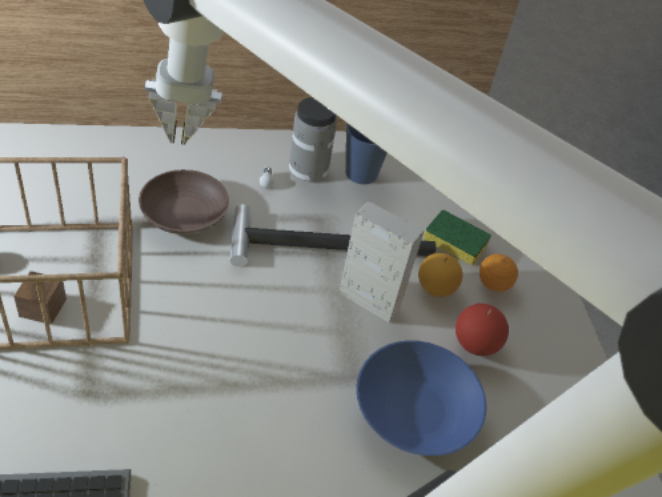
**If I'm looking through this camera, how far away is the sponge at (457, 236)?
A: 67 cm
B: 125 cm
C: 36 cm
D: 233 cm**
B: 125 cm

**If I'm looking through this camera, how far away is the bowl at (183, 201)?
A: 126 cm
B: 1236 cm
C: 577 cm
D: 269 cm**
A: 126 cm

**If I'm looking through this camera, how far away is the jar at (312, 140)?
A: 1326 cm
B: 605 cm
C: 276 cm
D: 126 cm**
D: 126 cm

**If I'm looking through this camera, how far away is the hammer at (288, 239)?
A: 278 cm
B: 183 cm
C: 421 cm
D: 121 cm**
D: 121 cm

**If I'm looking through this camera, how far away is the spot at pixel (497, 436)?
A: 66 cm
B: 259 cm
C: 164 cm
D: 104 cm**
D: 104 cm

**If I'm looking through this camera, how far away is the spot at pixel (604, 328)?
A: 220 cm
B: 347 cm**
A: 220 cm

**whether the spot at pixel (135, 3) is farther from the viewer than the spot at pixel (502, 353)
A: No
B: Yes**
B: Yes

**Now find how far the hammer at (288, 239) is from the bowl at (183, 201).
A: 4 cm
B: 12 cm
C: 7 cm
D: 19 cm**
D: 19 cm

